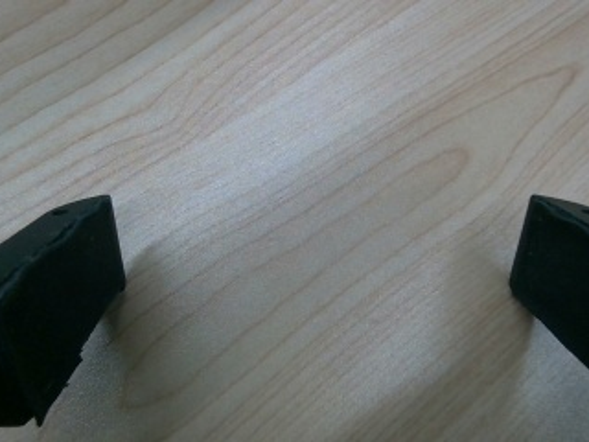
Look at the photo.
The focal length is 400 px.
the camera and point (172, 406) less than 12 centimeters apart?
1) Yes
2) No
1) Yes
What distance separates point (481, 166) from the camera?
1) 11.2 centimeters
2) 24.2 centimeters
1) 11.2 centimeters
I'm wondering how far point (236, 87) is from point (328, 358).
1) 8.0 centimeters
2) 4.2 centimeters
1) 8.0 centimeters
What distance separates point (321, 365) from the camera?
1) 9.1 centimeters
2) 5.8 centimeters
1) 9.1 centimeters
